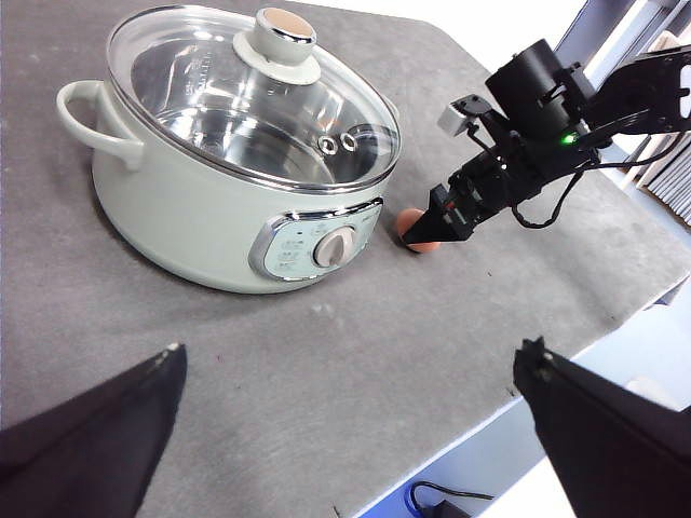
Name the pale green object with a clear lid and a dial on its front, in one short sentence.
It is an electric cooking pot.
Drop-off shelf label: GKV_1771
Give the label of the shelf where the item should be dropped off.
GKV_1771
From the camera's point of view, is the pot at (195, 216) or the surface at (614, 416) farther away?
pot at (195, 216)
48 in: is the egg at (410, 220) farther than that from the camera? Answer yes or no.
no
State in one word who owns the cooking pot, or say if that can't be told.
Unknown
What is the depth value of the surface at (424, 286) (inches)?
20.9
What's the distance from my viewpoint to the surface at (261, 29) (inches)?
14.0
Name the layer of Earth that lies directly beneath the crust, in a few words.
The mantle
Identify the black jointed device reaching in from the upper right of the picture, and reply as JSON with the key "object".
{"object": "robot arm with a gripper"}
